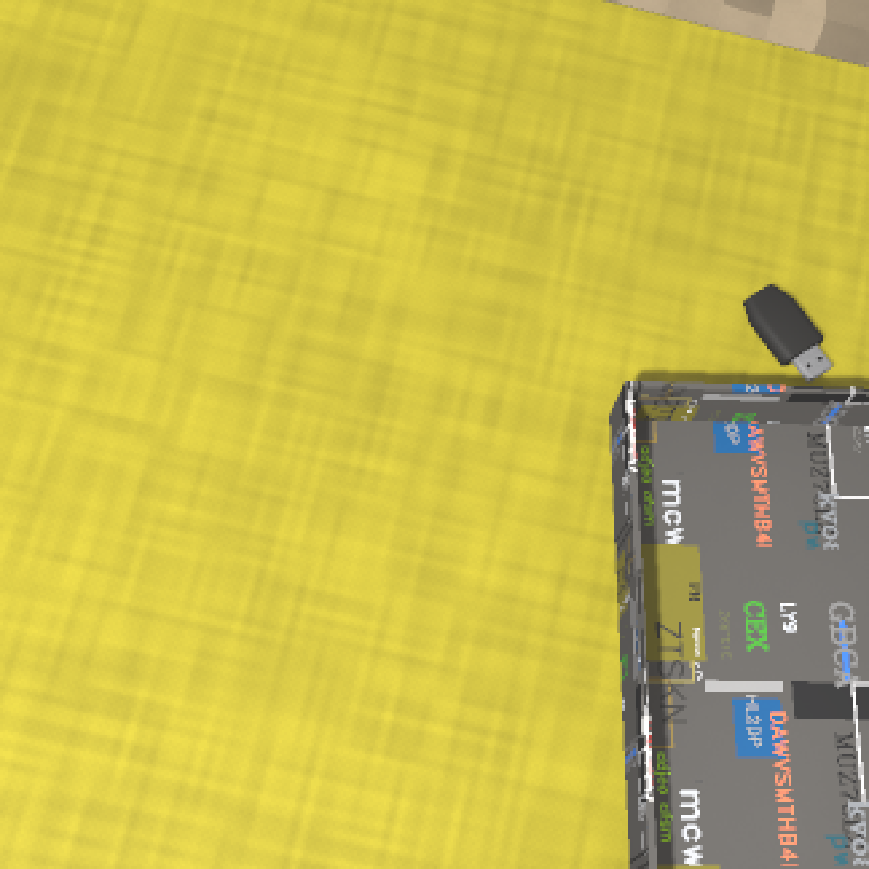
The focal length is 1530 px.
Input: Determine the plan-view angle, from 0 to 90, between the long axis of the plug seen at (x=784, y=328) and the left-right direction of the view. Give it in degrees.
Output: 56 deg.
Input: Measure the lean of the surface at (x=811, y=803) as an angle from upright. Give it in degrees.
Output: 90 deg.
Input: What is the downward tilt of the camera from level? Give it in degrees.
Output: 66 deg.
